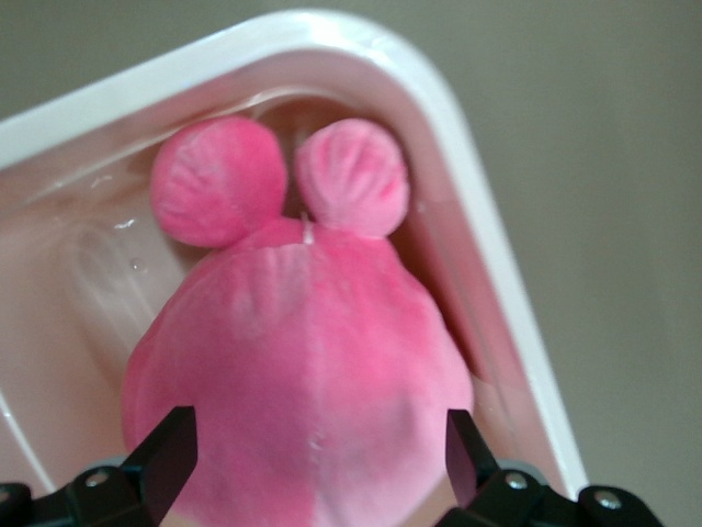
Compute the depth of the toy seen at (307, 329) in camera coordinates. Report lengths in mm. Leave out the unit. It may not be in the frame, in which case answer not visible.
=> 176
